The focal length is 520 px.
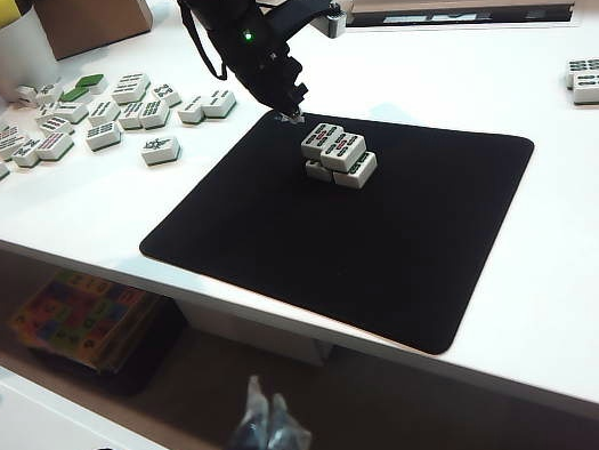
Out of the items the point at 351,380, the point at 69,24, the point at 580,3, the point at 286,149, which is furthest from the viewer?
the point at 351,380

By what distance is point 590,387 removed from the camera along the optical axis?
1.188 ft

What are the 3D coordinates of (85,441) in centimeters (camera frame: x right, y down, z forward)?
(-17.6, 17.8, 44.2)

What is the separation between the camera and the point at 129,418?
50.87 inches

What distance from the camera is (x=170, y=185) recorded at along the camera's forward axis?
0.671 m

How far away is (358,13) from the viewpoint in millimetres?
915

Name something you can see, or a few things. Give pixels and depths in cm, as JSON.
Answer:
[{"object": "table", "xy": [584, 224], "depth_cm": 46.2}]

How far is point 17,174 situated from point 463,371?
698 mm

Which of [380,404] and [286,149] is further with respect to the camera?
[380,404]

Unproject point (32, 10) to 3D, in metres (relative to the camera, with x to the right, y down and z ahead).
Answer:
(-0.489, -0.392, 0.960)

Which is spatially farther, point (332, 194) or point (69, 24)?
point (69, 24)

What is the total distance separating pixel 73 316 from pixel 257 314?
3.331ft

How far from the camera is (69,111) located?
0.856 metres

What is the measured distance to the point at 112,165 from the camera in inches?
29.27

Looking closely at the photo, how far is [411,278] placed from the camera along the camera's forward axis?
0.466 m

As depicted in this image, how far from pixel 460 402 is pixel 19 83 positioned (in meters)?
1.086

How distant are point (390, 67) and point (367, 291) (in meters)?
0.409

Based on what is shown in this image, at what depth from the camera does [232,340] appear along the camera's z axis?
137.8 centimetres
